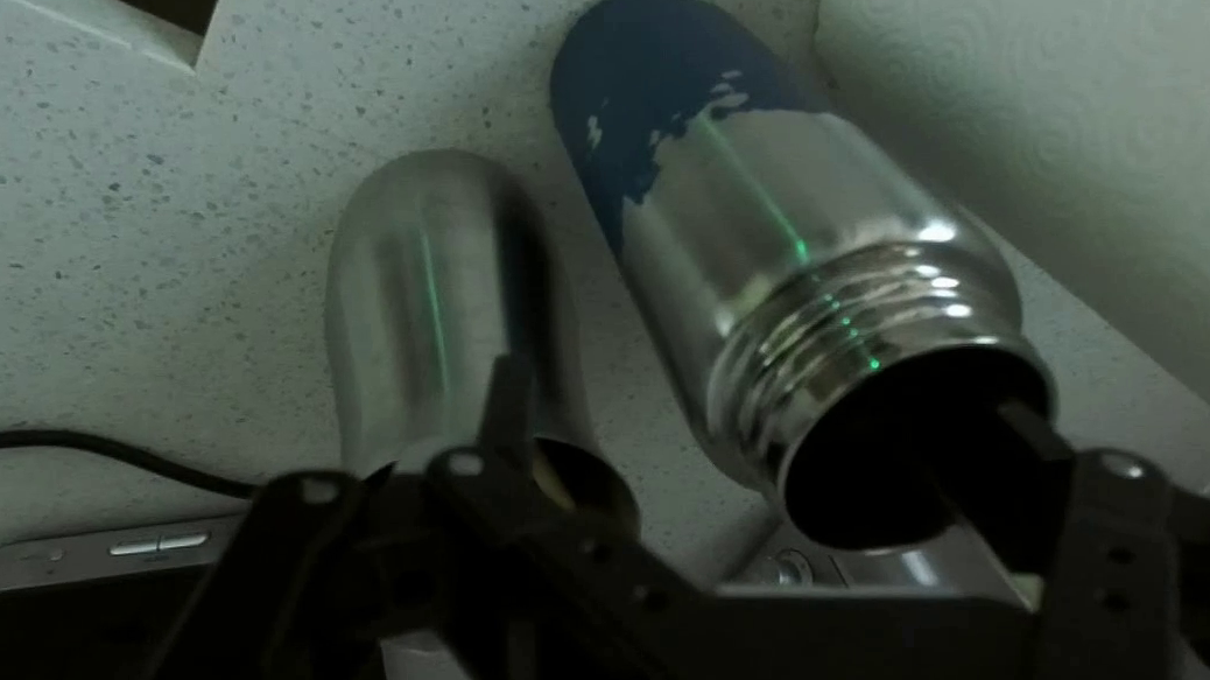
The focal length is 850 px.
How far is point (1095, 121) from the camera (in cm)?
19.9
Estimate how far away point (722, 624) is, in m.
0.08
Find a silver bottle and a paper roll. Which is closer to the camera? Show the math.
Silver bottle: at (450, 298), depth ≈ 24.5 cm
Paper roll: at (1066, 29), depth ≈ 21.0 cm
Comparison: 21.0 < 24.5
Answer: paper roll
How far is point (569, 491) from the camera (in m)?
0.23
